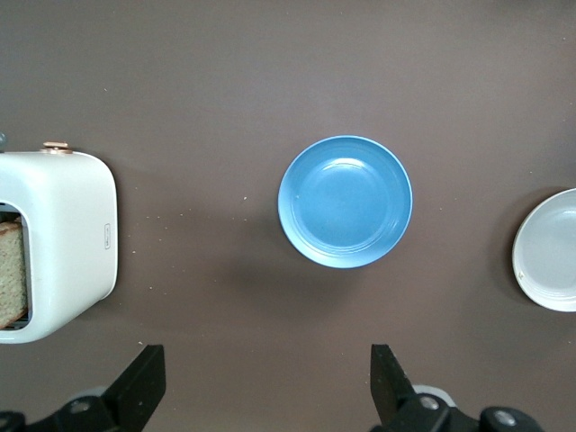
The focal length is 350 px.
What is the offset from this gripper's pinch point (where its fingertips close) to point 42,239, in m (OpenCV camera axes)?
(-0.269, -0.040, 0.224)

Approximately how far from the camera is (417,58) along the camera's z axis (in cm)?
50.4

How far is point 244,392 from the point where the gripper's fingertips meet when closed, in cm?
50.3

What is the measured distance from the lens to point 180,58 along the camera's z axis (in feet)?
1.656

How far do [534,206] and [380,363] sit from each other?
540 millimetres

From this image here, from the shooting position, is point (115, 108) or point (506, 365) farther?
point (506, 365)

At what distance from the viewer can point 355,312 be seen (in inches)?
22.60

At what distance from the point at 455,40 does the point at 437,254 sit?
0.320 meters

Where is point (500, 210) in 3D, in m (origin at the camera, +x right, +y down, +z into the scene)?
(0.328, -0.015, 0.542)

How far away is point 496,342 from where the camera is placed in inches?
22.90

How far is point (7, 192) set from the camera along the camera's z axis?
14.78 inches

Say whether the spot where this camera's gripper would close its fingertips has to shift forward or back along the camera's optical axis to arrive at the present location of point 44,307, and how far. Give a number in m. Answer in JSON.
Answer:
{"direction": "forward", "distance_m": 0.238}

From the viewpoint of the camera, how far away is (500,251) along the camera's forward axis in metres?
0.553

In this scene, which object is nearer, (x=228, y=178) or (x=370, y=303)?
(x=228, y=178)

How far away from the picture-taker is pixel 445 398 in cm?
60.0

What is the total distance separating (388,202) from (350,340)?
0.239 metres

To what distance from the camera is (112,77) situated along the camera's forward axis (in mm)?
510

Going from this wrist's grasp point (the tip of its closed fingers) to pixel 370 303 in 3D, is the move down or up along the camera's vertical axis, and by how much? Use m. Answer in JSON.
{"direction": "down", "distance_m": 0.075}

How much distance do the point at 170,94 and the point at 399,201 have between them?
1.231ft

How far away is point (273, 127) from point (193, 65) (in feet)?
0.480

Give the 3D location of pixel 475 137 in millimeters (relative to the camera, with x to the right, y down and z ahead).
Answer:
(279, -125, 523)

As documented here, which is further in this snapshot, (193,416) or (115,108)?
(193,416)

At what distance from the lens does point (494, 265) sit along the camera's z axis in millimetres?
558

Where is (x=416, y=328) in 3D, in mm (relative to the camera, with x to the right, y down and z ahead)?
(208, 180, 578)

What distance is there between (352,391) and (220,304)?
27.4 centimetres
